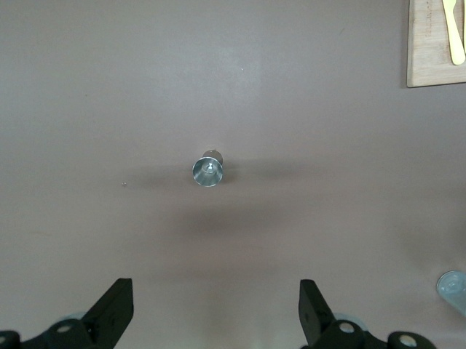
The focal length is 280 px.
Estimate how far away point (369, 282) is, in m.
0.63
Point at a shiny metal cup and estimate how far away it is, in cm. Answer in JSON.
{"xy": [207, 170], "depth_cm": 44.6}
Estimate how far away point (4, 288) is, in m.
0.60
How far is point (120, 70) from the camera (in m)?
0.52
